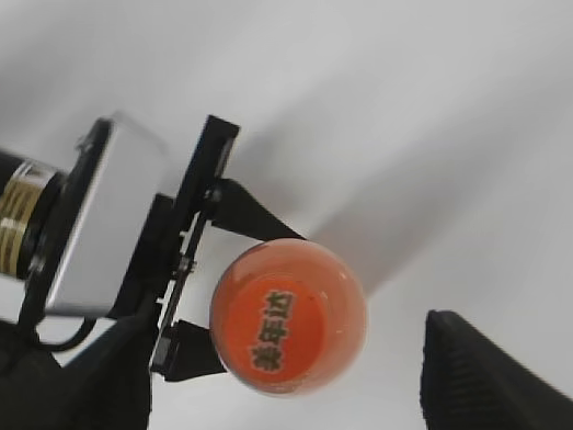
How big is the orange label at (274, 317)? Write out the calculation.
Actual span ≈ 2.9 cm
Edge pixels: (274, 276), (274, 382)
Span in the image = 382 − 276 = 106 px
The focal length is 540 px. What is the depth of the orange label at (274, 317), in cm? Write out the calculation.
Depth = focal length × actual span / span in the image = 540 × 2.9 / 106 = 14.8 cm
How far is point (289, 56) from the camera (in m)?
0.412
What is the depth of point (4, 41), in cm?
43.2
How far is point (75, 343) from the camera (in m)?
0.268
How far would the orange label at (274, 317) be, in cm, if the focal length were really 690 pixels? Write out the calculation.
Depth = focal length × actual span / span in the image = 690 × 2.9 / 106 = 18.9 cm
